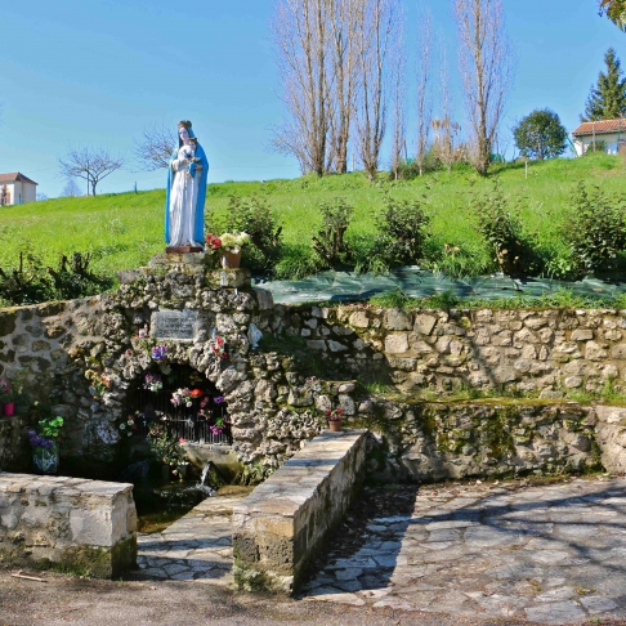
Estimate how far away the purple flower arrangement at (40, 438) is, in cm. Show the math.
Edge pixels: (27, 432), (55, 445)
True size ≈ 36.3 cm
Size in pixels = √((55 − 27)² + (445 − 432)²) = 31 px
Focal length ≈ 760 px
Distance from the camera = focal length × true size / size in pixels = 760 × 36.3 / 31 = 889.9 cm
